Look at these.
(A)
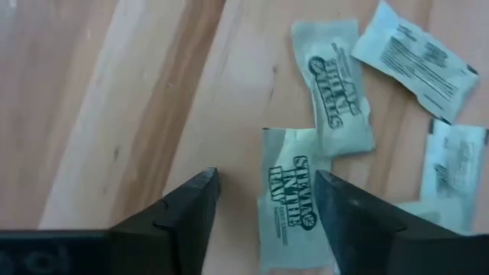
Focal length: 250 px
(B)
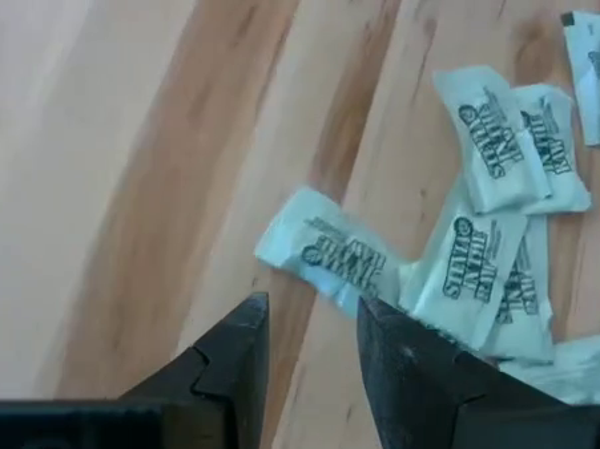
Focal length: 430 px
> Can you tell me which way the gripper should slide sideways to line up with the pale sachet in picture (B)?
Right.
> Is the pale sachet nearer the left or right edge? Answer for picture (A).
Right.
